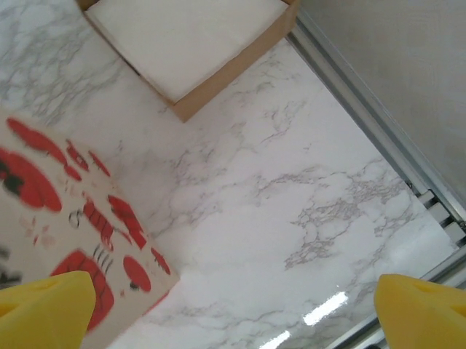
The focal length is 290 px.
To get the cardboard carrier at pixel (190,105) over to the paper bag at pixel (68,219), would it have to go right or left in the image?
Answer:
left
Toward the paper bag at pixel (68,219) in the image: is the cardboard carrier at pixel (190,105) moved up or down?
Answer:
down
Would moving the gripper ahead by 6 inches leave its fingertips short of the cardboard carrier at pixel (190,105)? Write 1 for yes and 0 for no.
Answer:
1
Which is it for the cardboard carrier at pixel (190,105) to reach the paper bag at pixel (68,219): farther from the camera, or closer to it?
Answer:
closer
